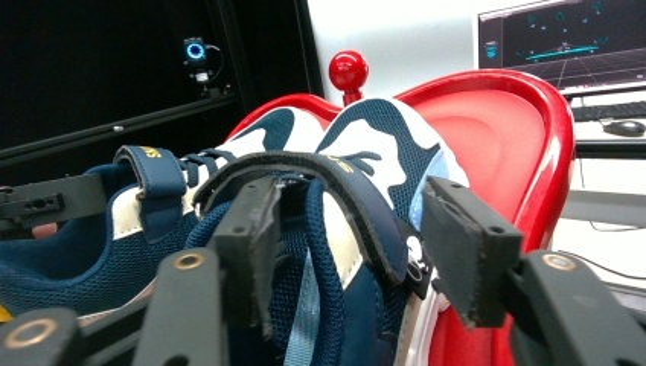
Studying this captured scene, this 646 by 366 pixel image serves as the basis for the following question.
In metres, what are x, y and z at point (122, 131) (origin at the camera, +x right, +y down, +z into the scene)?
(-0.634, -0.165, 1.048)

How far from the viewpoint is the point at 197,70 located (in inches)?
50.26

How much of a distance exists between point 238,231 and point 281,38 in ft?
4.739

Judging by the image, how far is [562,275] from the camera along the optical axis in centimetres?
6.0

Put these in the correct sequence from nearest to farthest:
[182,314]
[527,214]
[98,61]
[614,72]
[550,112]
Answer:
[182,314], [527,214], [550,112], [98,61], [614,72]

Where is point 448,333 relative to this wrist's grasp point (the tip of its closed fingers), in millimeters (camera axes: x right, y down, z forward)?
(45, 55, 27)

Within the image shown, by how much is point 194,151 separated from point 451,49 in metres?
1.121

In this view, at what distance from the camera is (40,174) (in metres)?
0.901

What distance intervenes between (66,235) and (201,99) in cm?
123.7

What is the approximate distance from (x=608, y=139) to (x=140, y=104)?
134.1 cm

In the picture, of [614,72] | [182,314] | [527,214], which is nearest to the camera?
[182,314]

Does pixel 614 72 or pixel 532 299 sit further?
pixel 614 72

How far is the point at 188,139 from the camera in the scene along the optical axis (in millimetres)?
1242

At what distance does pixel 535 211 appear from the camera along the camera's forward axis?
15.4cm

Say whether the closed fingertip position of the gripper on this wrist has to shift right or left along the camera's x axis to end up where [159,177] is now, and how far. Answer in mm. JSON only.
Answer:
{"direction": "left", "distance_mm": 92}

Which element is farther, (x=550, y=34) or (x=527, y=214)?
(x=550, y=34)

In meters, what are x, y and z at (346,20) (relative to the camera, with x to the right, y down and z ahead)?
(0.113, -0.735, 1.485)

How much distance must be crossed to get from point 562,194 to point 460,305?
0.122m

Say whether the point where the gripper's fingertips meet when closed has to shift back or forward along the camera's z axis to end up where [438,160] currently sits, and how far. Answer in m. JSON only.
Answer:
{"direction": "forward", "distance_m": 0.037}

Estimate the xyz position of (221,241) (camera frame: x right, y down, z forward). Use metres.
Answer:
(-0.020, 0.012, 0.068)

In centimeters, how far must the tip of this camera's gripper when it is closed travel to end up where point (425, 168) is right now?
5.0

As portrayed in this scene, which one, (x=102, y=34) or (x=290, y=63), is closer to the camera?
(x=102, y=34)

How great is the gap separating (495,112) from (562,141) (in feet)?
0.152

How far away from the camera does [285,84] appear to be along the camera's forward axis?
1.432 metres

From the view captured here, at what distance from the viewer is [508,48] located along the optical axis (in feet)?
4.210

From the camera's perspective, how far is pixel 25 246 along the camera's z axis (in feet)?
0.517

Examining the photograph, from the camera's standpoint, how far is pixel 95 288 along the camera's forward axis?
0.513 feet
